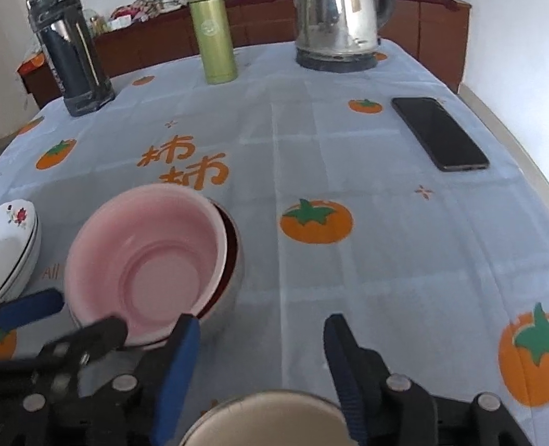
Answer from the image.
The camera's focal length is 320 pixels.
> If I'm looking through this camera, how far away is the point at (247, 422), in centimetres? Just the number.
14.1
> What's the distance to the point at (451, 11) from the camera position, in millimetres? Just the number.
1610
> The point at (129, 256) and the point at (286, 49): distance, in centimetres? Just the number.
59.6
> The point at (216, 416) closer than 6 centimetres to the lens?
nope
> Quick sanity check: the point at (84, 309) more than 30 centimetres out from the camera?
nope
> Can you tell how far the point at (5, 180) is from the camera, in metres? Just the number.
0.446
